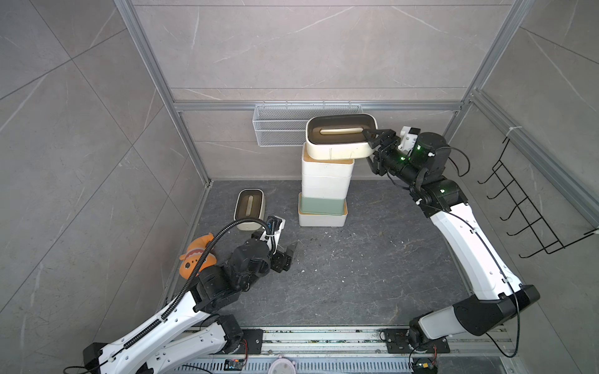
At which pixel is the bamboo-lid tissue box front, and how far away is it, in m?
(336, 187), 0.840 m
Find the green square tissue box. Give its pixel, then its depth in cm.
(334, 206), 92.7 cm
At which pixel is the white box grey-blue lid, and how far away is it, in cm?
(312, 186), 84.8 cm
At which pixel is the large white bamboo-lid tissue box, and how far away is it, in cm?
(305, 219), 99.6 cm
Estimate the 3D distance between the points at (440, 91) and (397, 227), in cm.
58.9
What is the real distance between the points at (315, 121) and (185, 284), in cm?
52.0
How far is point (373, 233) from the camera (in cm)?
102.6
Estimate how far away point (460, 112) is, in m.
0.947
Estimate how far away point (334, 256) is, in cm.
94.8
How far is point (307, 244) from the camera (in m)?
0.981
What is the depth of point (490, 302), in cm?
40.4
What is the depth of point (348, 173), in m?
0.797
